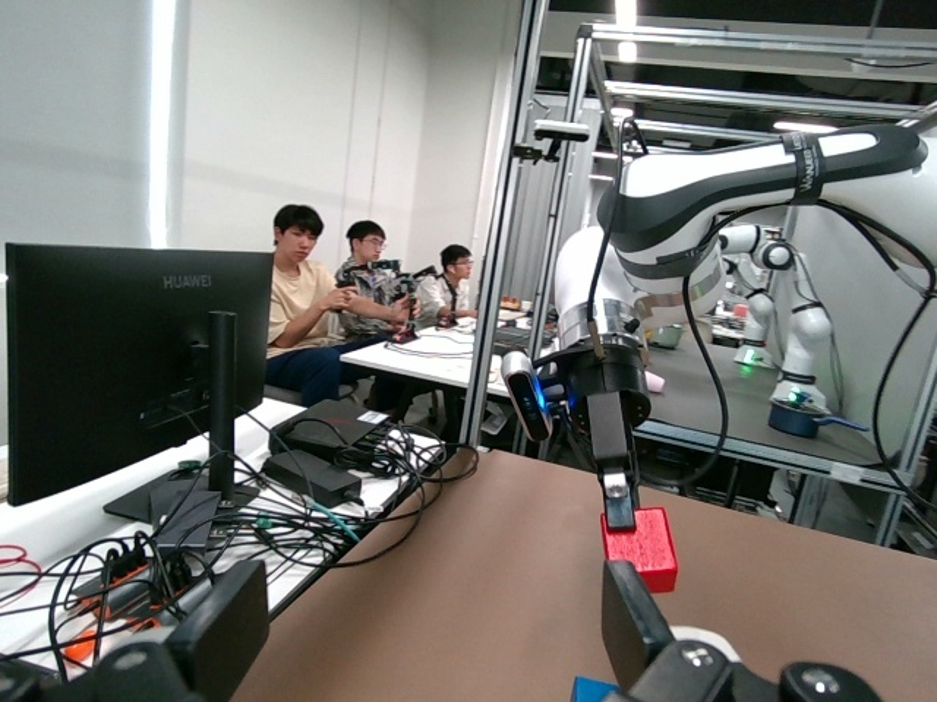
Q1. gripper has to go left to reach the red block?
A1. No.

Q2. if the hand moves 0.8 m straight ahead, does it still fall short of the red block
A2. No.

